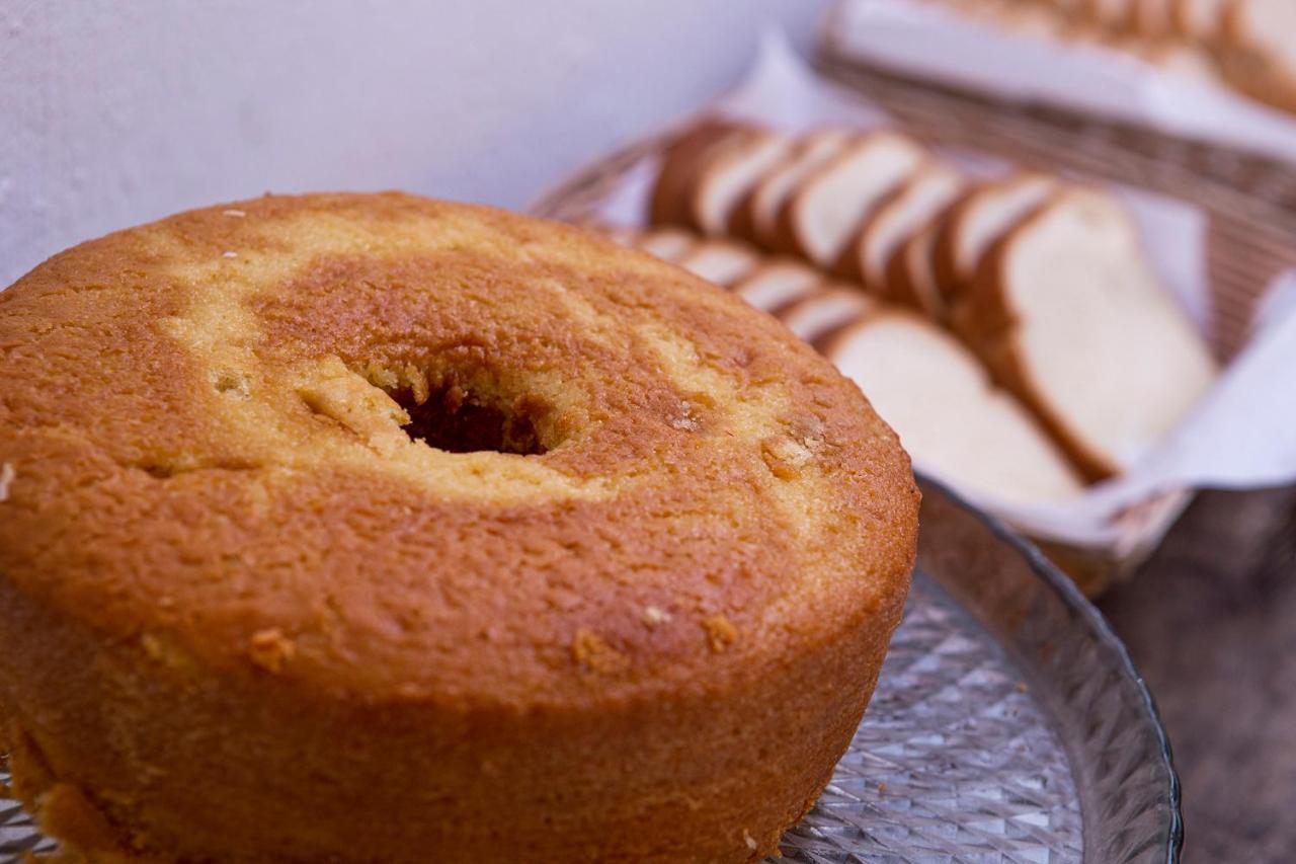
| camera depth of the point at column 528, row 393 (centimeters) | 40.5 |
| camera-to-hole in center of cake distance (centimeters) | 41.4 |
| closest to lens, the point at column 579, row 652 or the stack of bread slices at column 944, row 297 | point at column 579, row 652 |
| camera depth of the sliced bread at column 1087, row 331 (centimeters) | 75.0 |
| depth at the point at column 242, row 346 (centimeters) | 39.0 |
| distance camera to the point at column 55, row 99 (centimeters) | 45.5 |
